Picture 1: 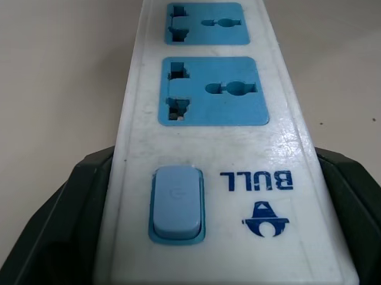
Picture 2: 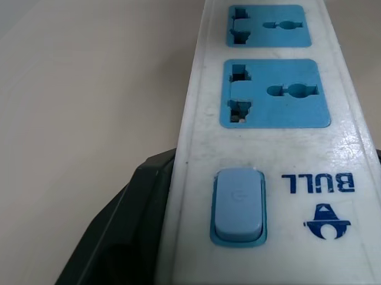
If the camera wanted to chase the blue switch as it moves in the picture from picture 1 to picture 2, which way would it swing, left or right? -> right
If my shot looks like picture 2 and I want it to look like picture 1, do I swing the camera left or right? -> right
